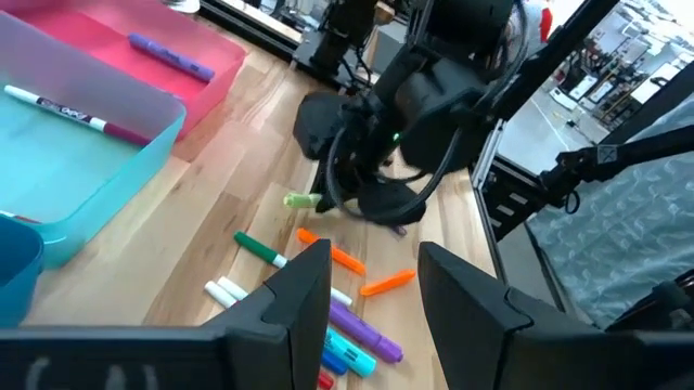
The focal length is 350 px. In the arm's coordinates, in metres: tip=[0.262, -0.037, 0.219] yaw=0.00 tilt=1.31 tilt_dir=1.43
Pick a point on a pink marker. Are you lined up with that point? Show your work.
Pink marker: pixel (98, 124)
Spot straight below the gripper: below the picture
Error right in the picture: about -0.204 m
Error up in the picture: about 0.253 m
Picture right, in the arm's axes = (cos(yaw), sin(yaw)) = (cos(0.00), sin(0.00)) = (1.000, 0.000)
Picture up, in the arm's axes = (-sin(yaw), cos(yaw)) = (0.000, 1.000)
Move = error right * picture right + error up * picture up = -0.204 * (1.000, 0.000) + 0.253 * (0.000, 1.000) = (-0.204, 0.253) m
Goal = tip + move = (0.262, -0.037) + (-0.204, 0.253) = (0.058, 0.216) m
Distance to move = sqrt((-0.204)^2 + 0.253^2) = 0.325 m
Lined up (within 0.02 m)? 0.325 >= 0.02, so no
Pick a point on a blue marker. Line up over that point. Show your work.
Blue marker: pixel (358, 359)
Spot straight below the gripper: below the picture
Error right in the picture: about 0.100 m
Error up in the picture: about 0.088 m
Picture right, in the arm's axes = (cos(yaw), sin(yaw)) = (cos(0.00), sin(0.00)) = (1.000, 0.000)
Picture up, in the arm's axes = (-sin(yaw), cos(yaw)) = (0.000, 1.000)
Move = error right * picture right + error up * picture up = 0.100 * (1.000, 0.000) + 0.088 * (0.000, 1.000) = (0.100, 0.088) m
Goal = tip + move = (0.262, -0.037) + (0.100, 0.088) = (0.362, 0.051) m
Distance to move = sqrt(0.100^2 + 0.088^2) = 0.133 m
Lined up before moving (within 0.02 m)? 0.133 >= 0.02, so no
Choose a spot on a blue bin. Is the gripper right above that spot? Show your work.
Blue bin: pixel (20, 239)
Spot straight below the gripper: below the picture
Error right in the picture: about -0.155 m
Error up in the picture: about 0.076 m
Picture right, in the arm's axes = (cos(yaw), sin(yaw)) = (cos(0.00), sin(0.00)) = (1.000, 0.000)
Picture up, in the arm's axes = (-sin(yaw), cos(yaw)) = (0.000, 1.000)
Move = error right * picture right + error up * picture up = -0.155 * (1.000, 0.000) + 0.076 * (0.000, 1.000) = (-0.155, 0.076) m
Goal = tip + move = (0.262, -0.037) + (-0.155, 0.076) = (0.107, 0.039) m
Distance to move = sqrt((-0.155)^2 + 0.076^2) = 0.173 m
Lined up (within 0.02 m)? 0.173 >= 0.02, so no
